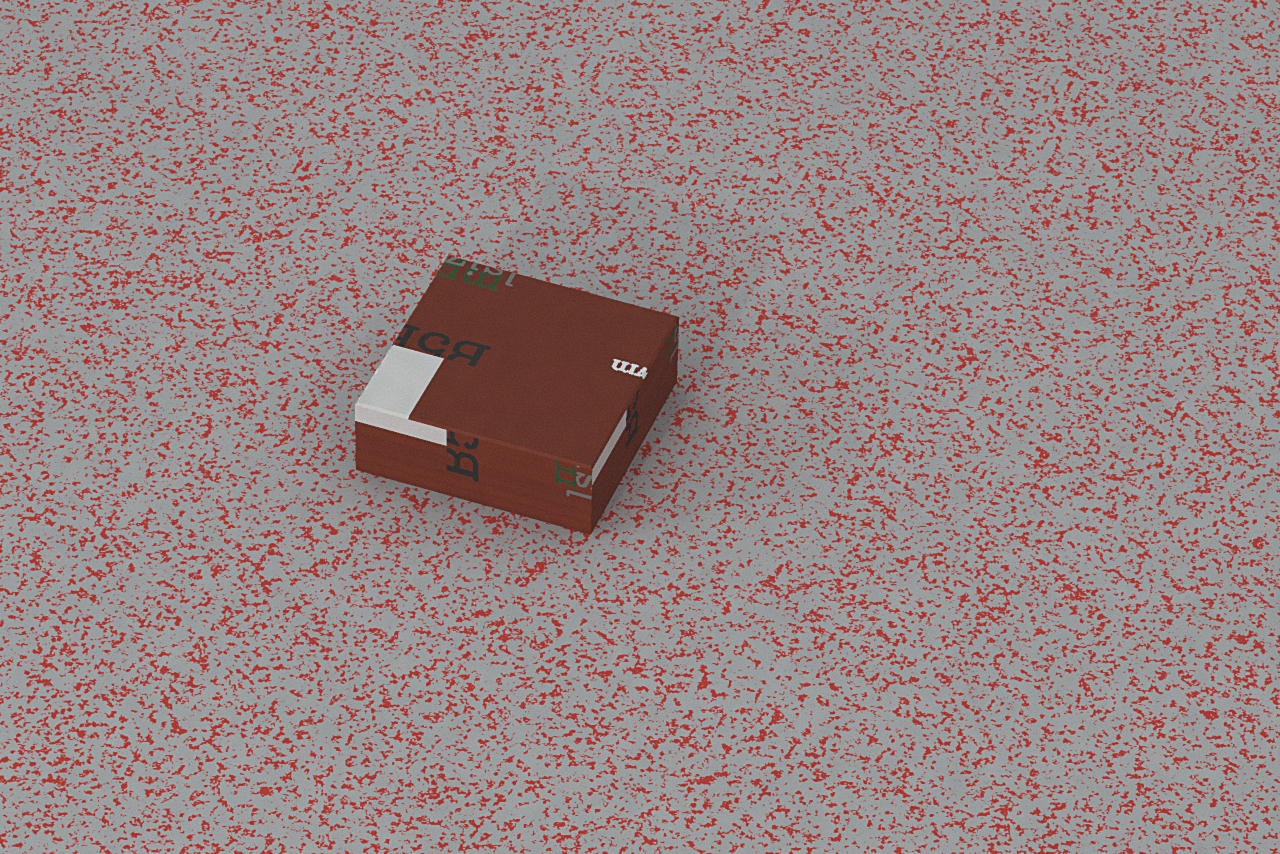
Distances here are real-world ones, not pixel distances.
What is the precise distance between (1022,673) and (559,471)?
0.506 ft

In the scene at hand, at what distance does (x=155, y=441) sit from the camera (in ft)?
5.749

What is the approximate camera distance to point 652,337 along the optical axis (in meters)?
1.750

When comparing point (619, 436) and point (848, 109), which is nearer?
point (619, 436)

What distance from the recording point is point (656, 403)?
1.760 metres

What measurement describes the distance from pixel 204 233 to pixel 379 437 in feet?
0.433

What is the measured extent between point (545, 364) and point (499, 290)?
3.8cm

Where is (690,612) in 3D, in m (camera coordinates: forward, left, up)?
(1.701, -0.015, -0.056)

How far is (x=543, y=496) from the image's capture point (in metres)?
1.721

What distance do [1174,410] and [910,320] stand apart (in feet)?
0.301

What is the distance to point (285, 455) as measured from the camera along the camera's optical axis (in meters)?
1.749

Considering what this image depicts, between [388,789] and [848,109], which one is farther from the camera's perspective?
[848,109]

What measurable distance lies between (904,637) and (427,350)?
0.580 ft

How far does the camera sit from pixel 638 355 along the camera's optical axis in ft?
5.721

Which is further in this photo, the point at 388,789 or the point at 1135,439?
the point at 1135,439

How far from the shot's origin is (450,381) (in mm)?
1733

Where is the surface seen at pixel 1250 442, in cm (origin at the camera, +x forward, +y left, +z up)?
(176.3, -19.2, -0.5)

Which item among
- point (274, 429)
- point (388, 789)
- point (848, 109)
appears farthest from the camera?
point (848, 109)

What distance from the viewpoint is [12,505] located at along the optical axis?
1.729 m

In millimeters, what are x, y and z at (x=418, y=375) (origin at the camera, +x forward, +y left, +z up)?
(1735, 68, 16)

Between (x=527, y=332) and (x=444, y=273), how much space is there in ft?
0.125

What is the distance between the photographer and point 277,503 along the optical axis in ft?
5.685

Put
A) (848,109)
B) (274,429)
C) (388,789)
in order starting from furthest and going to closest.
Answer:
(848,109) > (274,429) > (388,789)
